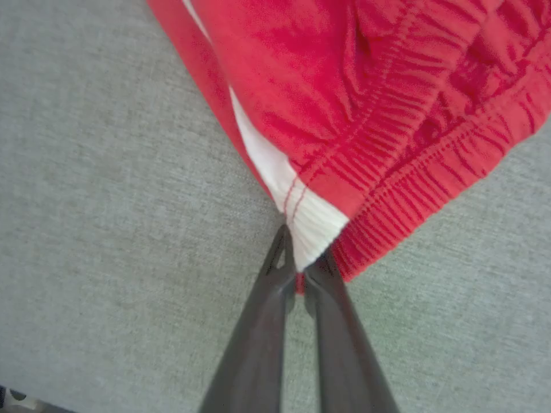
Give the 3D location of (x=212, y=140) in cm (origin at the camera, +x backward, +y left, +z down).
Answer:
(-9.7, 2.1, -2.2)

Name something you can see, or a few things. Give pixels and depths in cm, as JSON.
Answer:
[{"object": "ribbed waistband", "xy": [437, 155], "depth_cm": 8.7}]

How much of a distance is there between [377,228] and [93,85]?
10.6 cm

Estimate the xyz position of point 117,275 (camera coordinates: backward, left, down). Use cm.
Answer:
(-10.6, 5.7, 2.5)

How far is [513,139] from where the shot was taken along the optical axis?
0.280 feet

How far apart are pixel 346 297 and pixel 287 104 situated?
5.9 centimetres

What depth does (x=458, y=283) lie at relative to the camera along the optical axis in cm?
9.9

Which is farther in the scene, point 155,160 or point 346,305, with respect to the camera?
point 155,160

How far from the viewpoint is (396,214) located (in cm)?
8.9

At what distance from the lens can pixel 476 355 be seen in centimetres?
10.2

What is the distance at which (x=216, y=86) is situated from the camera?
9.2cm

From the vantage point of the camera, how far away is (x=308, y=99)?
8.8 centimetres

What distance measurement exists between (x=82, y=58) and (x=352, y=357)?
0.120 m

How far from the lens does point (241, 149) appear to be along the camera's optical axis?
0.095 metres

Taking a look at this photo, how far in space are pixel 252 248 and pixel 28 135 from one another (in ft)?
0.288

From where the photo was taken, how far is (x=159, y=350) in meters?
0.108

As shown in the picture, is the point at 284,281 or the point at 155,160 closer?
the point at 284,281
